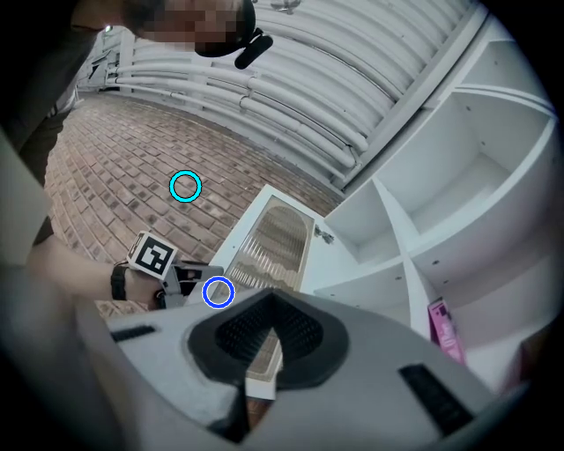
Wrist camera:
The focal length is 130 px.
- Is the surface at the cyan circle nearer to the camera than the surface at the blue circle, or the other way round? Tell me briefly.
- That's the surface at the blue circle.
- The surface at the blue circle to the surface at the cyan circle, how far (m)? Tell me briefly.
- Roughly 0.511 m in a straight line.
